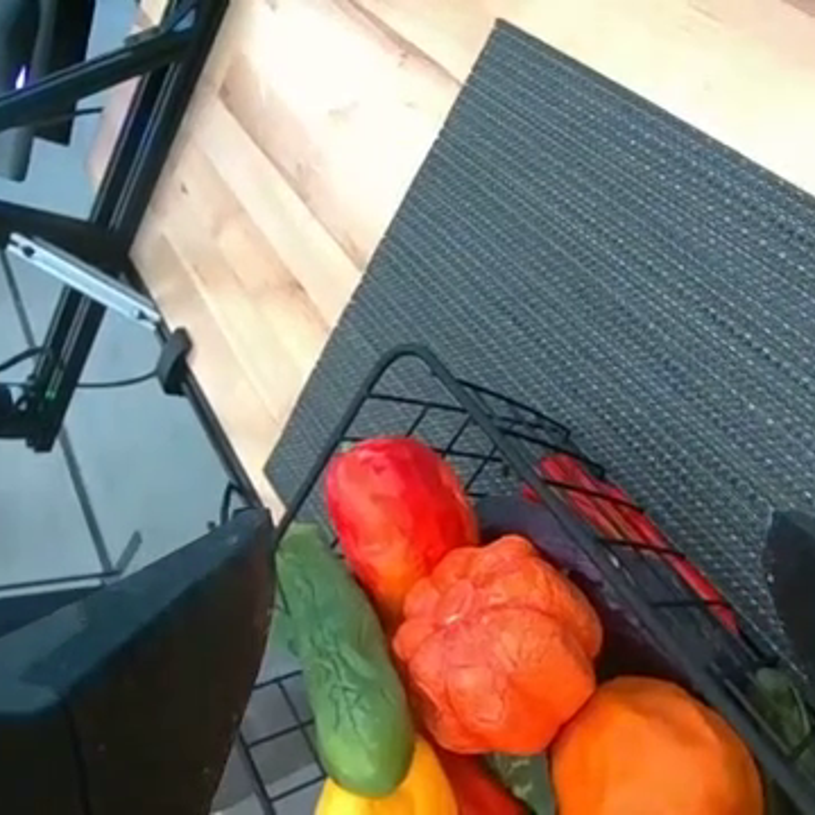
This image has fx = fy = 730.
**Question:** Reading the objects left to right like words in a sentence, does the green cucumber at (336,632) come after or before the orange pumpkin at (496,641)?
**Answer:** before

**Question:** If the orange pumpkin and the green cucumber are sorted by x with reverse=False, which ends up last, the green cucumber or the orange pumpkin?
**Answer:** the orange pumpkin

